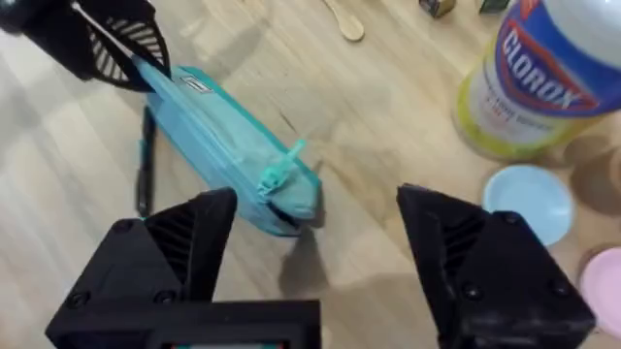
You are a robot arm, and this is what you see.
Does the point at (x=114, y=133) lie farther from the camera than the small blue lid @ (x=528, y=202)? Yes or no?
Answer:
Yes.
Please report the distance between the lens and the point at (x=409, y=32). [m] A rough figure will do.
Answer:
0.41 meters.
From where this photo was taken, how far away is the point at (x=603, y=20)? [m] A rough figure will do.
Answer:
0.17 meters.
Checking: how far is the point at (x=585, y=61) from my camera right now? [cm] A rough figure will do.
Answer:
19 centimeters.
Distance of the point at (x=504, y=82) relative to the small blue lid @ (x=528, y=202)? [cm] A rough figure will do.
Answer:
14 centimeters.
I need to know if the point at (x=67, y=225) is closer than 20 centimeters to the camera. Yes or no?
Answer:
No.
